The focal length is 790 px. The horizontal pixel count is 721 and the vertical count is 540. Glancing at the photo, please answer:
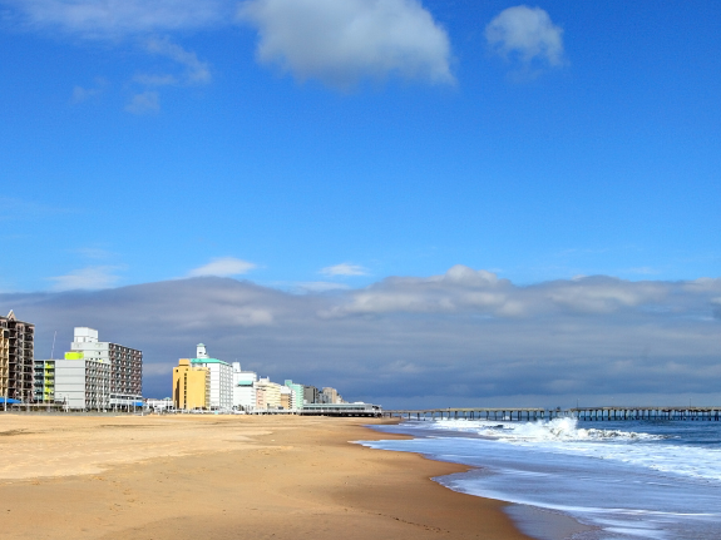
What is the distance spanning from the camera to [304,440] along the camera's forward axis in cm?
3702

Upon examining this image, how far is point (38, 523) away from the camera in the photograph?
821 cm

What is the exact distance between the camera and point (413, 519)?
1086cm

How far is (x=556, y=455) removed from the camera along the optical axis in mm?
29259

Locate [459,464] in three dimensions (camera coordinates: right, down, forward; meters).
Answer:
(2.98, 5.88, 23.13)

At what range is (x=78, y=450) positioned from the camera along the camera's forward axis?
20231mm

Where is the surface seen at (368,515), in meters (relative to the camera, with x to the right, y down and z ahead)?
(0.11, 3.48, 10.82)

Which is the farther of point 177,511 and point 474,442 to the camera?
point 474,442

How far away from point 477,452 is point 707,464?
30.5 ft

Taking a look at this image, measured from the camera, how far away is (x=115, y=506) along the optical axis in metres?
9.71

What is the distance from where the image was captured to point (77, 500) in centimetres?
993

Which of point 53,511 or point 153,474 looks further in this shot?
point 153,474

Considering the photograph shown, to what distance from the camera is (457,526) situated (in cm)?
1028

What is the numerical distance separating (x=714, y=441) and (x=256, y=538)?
45.4 meters

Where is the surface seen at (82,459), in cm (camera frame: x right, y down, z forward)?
(-594, 409, 1674)

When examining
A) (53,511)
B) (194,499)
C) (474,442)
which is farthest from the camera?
(474,442)

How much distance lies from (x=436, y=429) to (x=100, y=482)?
66.4 metres

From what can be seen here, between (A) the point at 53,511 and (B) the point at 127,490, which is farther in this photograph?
(B) the point at 127,490

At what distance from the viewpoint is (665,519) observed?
1104 cm

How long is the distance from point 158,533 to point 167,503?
7.60 ft

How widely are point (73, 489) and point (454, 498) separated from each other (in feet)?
21.3

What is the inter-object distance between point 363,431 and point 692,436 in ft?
81.4

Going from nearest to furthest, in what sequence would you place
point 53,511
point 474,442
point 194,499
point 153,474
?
point 53,511
point 194,499
point 153,474
point 474,442
